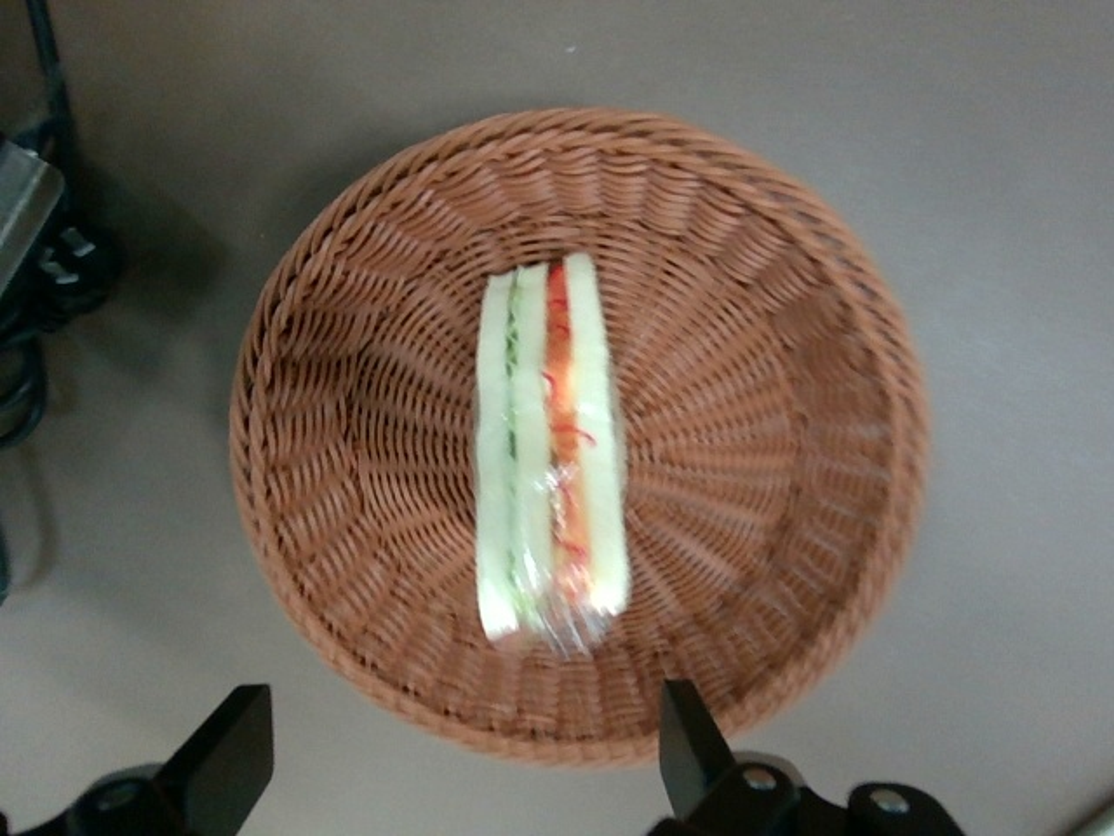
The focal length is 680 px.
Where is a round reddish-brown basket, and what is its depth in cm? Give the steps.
Location: (771, 396)
Opposite edges: (232, 437), (926, 437)
Span in pixels = 926 - 232 = 694 px
Real span ~ 28.8 cm
Depth = focal length * real span / span in pixels = 680 * 28.8 / 694 = 28.2 cm
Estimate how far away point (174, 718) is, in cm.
39.9
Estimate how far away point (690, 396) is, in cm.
31.3
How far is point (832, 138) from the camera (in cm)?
29.4
